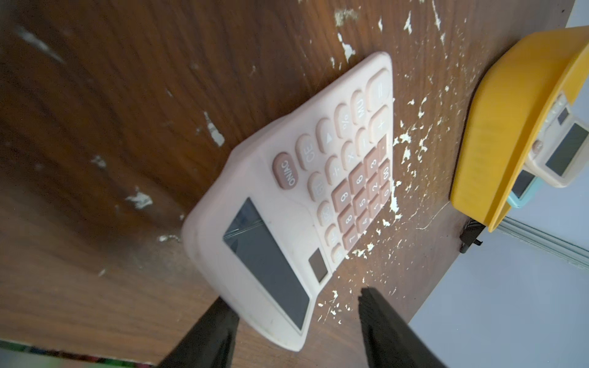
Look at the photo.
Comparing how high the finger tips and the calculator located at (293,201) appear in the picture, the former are lower.
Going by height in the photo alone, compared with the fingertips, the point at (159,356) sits lower.
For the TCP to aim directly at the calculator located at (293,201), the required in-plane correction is 0.1 centimetres left and 3.5 centimetres up.
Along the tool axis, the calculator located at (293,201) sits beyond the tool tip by 2.3 centimetres.
